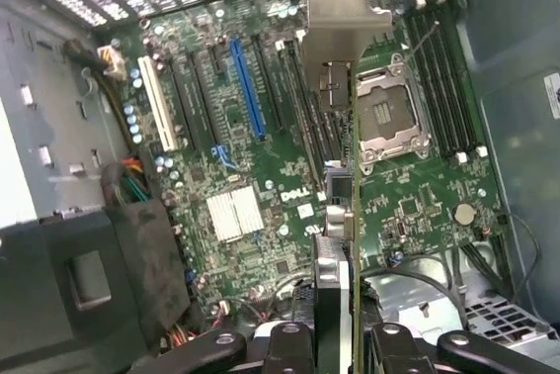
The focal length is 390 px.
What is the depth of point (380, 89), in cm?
36.6
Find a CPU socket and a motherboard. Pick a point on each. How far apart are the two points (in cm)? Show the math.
CPU socket: pixel (393, 127), depth: about 36.7 cm
Motherboard: pixel (238, 141), depth: about 36.3 cm
Difference across the image: about 14.6 cm
Depth difference = 36.7 - 36.3 = 0.4 cm
Total distance = sqrt(difference across the image^2 + depth difference^2) = sqrt(14.6^2 + 0.4^2) = 14.6 cm
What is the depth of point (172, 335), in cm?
29.4
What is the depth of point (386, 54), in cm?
36.7
